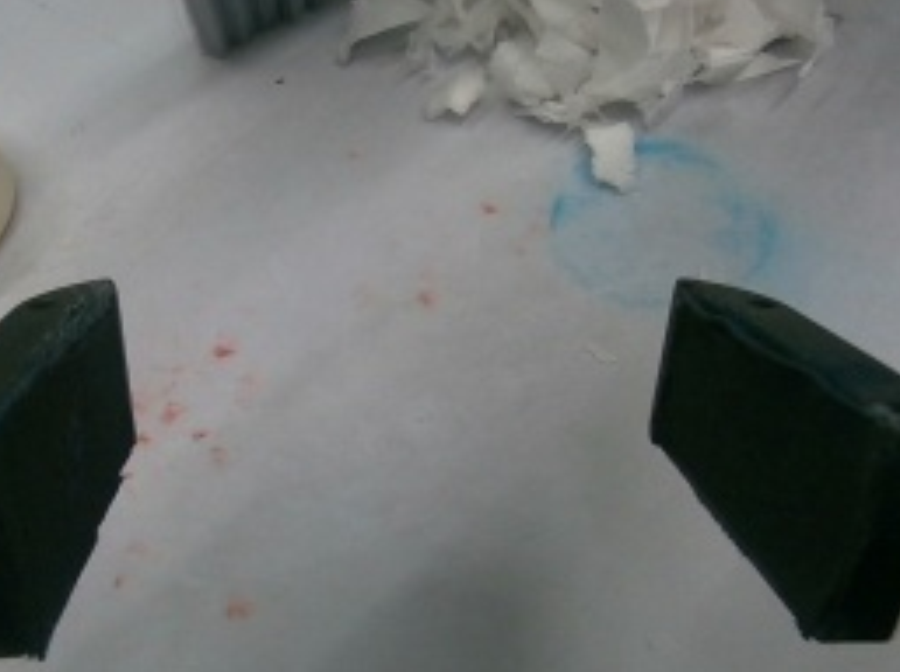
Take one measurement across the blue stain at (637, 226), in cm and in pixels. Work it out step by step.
True size ≈ 4.5 cm
Edges: (551, 249), (754, 196)
Apparent size = √((754 - 551)² + (249 - 196)²) = 210 px
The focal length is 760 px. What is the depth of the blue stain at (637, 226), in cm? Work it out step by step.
Depth = focal length · true size / apparent size = 760 · 4.5 / 210 = 16.3 cm
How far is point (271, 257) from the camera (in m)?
0.181
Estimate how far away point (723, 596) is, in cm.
11.9
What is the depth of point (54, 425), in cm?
8.6
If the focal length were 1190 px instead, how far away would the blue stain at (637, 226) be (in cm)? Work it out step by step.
Depth = focal length · true size / apparent size = 1190 · 4.5 / 210 = 25.5 cm
